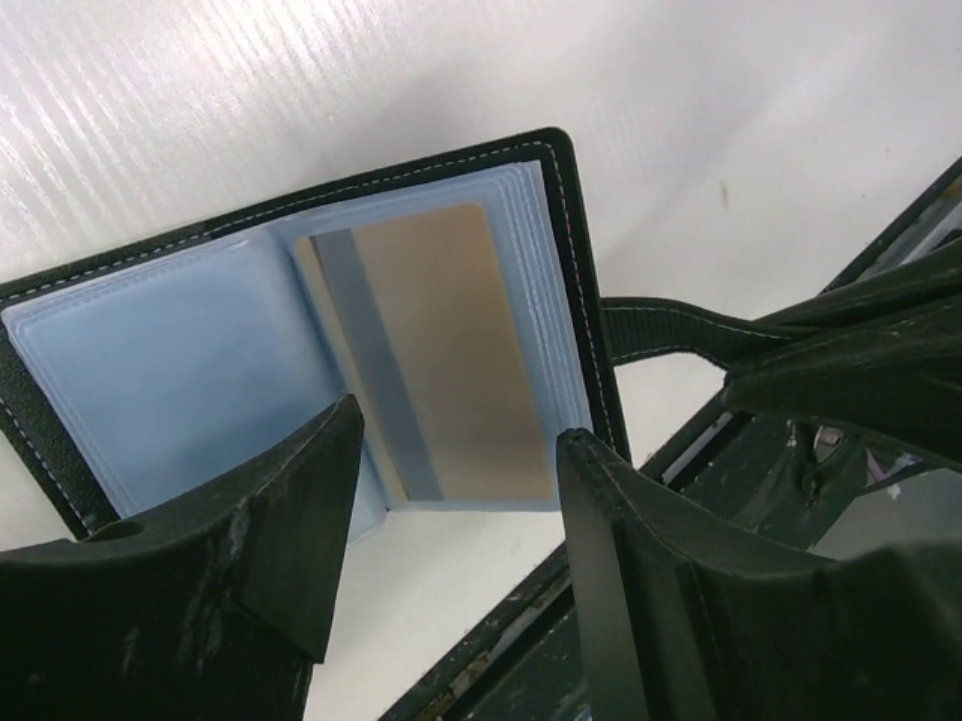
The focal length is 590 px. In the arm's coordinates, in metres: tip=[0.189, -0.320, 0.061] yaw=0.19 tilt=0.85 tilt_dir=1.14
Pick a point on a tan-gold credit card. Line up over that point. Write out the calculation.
Tan-gold credit card: pixel (409, 299)
Spot straight below the gripper: (424, 423)
Offset right in the picture ≈ -0.006 m
Offset up in the picture ≈ 0.036 m
Picture right, in the arm's axes = (cos(yaw), sin(yaw)) = (cos(0.19), sin(0.19)) = (0.982, 0.189)
Picture up, in the arm's axes = (-sin(yaw), cos(yaw)) = (-0.189, 0.982)
Move = offset right × picture right + offset up × picture up = -0.006 × (0.982, 0.189) + 0.036 × (-0.189, 0.982) = (-0.013, 0.034) m
Target = tip + move = (0.189, -0.320) + (-0.013, 0.034) = (0.176, -0.286) m
Length of the move = √((-0.013)² + 0.034²) = 0.036 m
Lined up before moving (within 0.02 m)? 0.036 ≥ 0.02, so no
